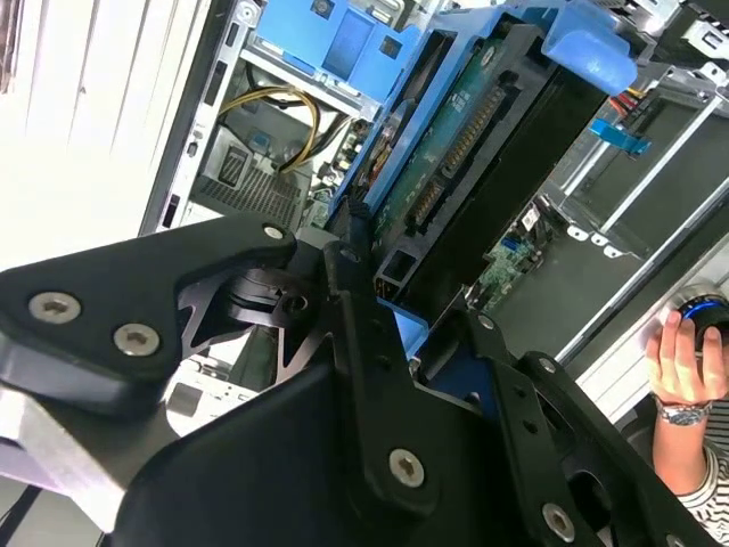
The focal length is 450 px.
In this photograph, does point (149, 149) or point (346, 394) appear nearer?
point (346, 394)

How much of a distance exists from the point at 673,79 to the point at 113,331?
15.04 inches

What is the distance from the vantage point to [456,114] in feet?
0.382

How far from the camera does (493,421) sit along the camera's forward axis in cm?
8.5

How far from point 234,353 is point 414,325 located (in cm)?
29.2

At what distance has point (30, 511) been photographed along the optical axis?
4.692ft

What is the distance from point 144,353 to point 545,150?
94 mm

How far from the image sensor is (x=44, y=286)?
67 mm

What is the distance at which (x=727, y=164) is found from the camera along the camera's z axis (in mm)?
307

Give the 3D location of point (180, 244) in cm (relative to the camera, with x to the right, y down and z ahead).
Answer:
(-3.6, -0.5, 9.0)

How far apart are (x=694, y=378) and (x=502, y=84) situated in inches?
22.72

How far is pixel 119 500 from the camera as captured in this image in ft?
0.189

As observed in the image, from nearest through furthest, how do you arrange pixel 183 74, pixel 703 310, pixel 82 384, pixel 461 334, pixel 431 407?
pixel 82 384 < pixel 431 407 < pixel 461 334 < pixel 183 74 < pixel 703 310

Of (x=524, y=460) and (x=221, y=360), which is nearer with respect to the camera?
(x=524, y=460)

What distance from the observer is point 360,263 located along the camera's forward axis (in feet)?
0.377

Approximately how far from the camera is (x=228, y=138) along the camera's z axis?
0.293 m

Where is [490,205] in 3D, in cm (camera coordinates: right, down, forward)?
(3.2, -1.6, 11.3)

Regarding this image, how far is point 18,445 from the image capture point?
6.9cm

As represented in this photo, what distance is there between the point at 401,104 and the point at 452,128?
0.247 feet

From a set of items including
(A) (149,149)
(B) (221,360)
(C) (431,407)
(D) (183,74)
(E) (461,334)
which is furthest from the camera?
(A) (149,149)

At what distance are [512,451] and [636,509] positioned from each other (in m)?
0.030

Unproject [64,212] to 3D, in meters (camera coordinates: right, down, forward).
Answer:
(-0.324, -0.064, 0.487)

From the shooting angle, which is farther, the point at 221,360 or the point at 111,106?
the point at 111,106
